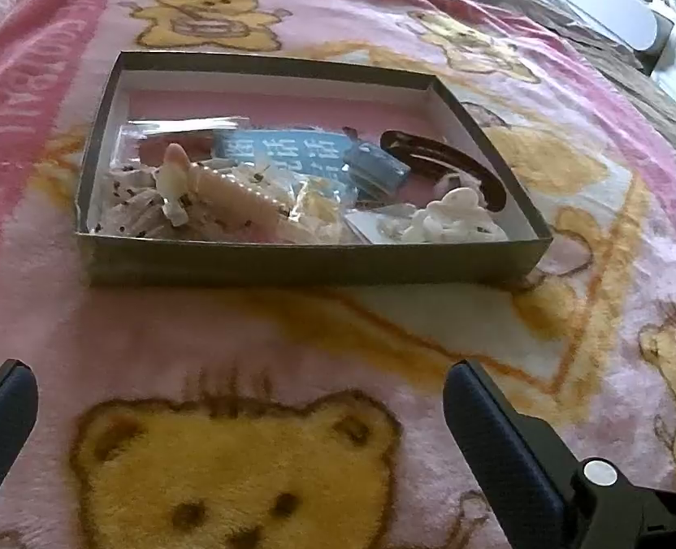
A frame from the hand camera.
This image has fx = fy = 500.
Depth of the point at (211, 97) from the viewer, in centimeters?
That's 40.0 centimeters.
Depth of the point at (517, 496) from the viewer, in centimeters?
That's 8.4 centimeters.
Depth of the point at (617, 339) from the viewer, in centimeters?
That's 33.2 centimeters.
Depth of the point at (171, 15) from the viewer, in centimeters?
That's 50.1 centimeters.
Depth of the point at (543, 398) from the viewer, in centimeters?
That's 27.6 centimeters.
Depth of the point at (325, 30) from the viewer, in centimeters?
That's 56.0 centimeters.
